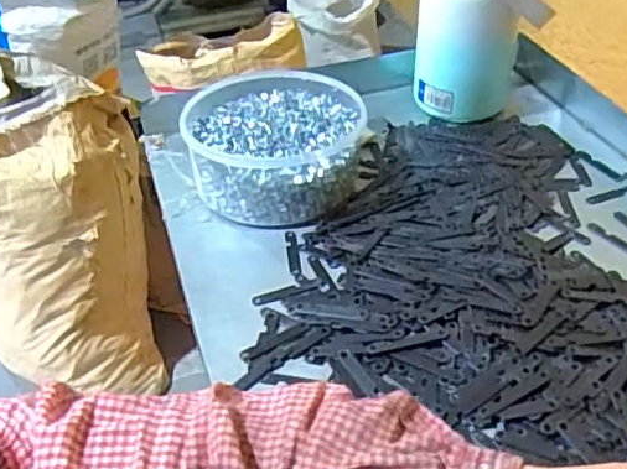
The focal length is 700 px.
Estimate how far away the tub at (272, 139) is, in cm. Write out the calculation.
Edge pixels: (178, 121), (368, 121)
True span ≈ 16.3 cm
Span in pixels = 368 - 178 = 190 px
Distance = focal length · true span / span in pixels = 700 · 16.3 / 190 = 60.1 cm
